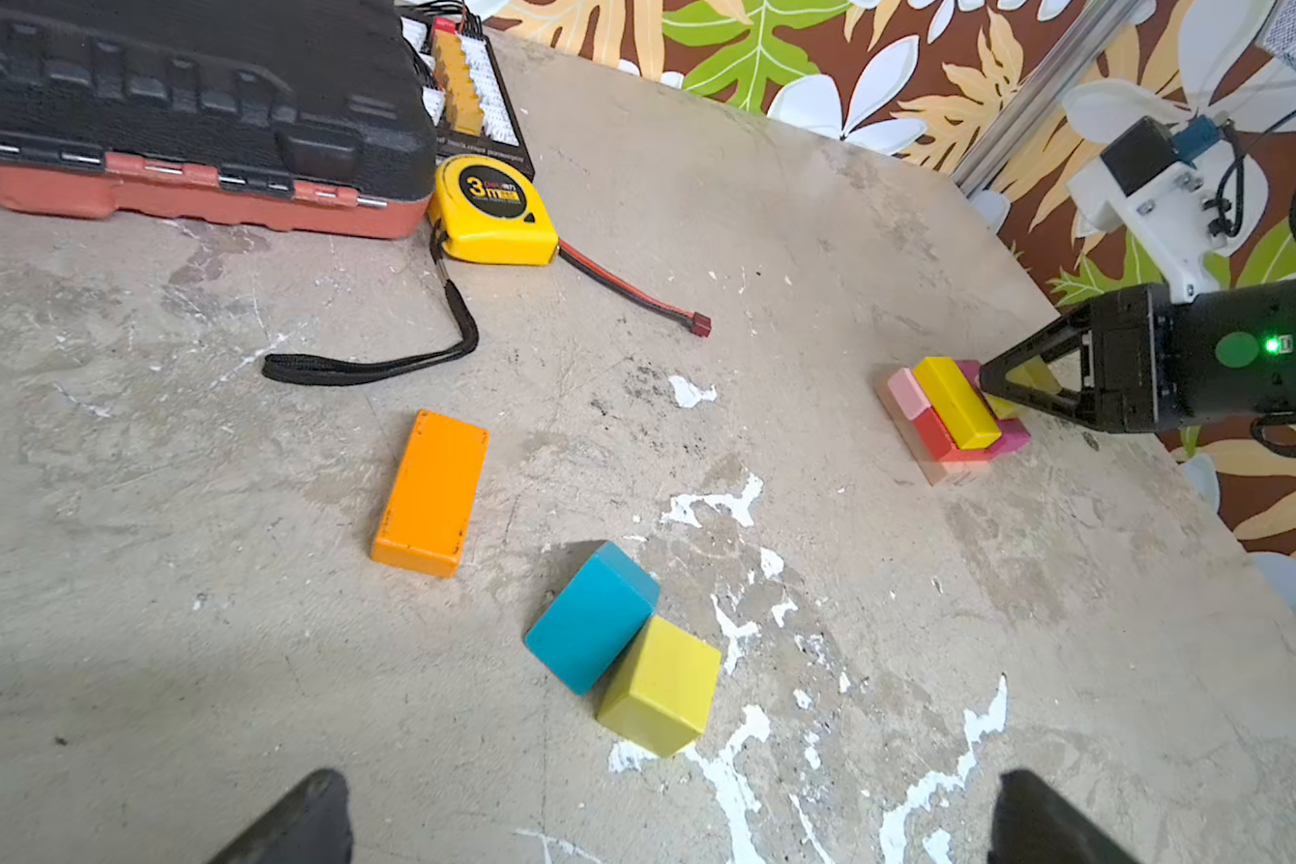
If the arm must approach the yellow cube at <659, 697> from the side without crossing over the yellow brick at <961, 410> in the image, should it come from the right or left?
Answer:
left
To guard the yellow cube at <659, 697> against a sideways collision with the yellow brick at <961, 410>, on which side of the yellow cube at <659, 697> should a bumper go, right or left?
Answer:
right
